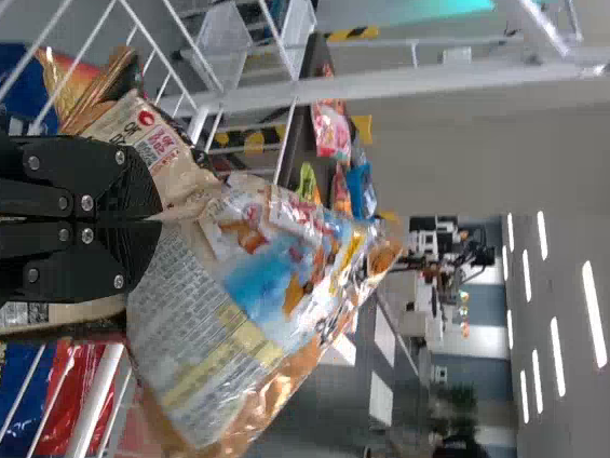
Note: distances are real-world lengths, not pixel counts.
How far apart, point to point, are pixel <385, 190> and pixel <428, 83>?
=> About 1.92 m.
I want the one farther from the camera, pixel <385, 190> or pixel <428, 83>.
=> Pixel <385, 190>.
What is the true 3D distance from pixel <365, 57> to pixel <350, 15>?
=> About 0.53 m.
